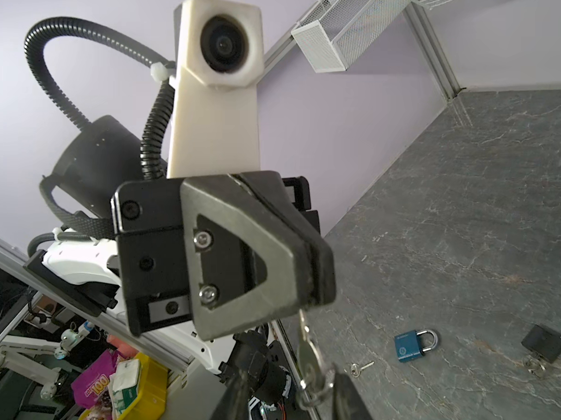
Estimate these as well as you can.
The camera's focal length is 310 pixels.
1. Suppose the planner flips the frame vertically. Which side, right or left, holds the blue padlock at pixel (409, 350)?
right
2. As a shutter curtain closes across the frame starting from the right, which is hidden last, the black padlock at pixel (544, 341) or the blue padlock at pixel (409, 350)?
the blue padlock
